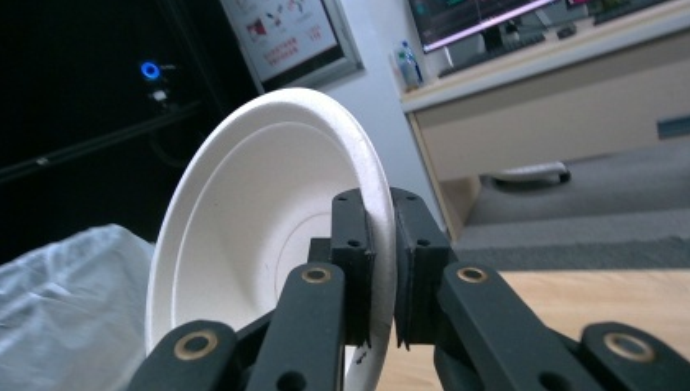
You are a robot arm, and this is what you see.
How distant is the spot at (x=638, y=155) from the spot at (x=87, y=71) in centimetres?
Approximately 247 cm.

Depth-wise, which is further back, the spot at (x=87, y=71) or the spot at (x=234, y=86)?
The spot at (x=234, y=86) is further away.

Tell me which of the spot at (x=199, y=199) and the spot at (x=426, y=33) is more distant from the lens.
The spot at (x=426, y=33) is further.

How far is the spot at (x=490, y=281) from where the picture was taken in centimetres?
7 cm or so.

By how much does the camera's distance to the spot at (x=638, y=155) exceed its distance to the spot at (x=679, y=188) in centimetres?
Roughly 34 cm farther from the camera.

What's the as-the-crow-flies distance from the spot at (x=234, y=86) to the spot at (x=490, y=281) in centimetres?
Roughly 165 cm.

